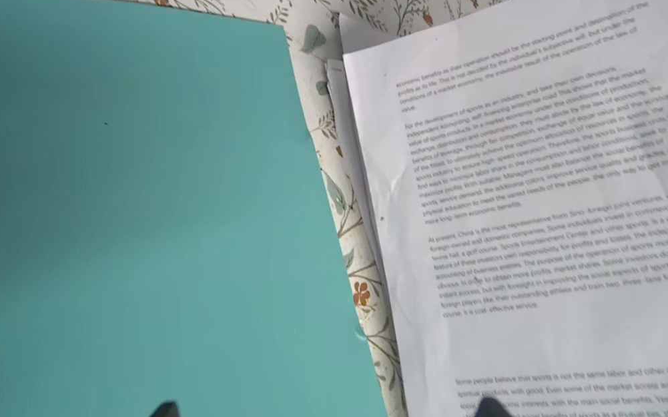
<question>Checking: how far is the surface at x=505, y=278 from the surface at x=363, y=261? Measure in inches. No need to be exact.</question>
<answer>4 in.</answer>
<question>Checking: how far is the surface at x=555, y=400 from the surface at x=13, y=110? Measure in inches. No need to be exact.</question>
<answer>12 in.</answer>
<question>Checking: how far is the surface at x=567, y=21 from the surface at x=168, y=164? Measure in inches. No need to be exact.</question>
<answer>10 in.</answer>
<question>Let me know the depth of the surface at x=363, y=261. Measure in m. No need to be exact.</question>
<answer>0.32 m.</answer>
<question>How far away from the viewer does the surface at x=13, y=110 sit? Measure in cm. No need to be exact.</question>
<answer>20 cm.</answer>
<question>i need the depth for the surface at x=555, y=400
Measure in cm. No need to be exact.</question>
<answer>27 cm.</answer>
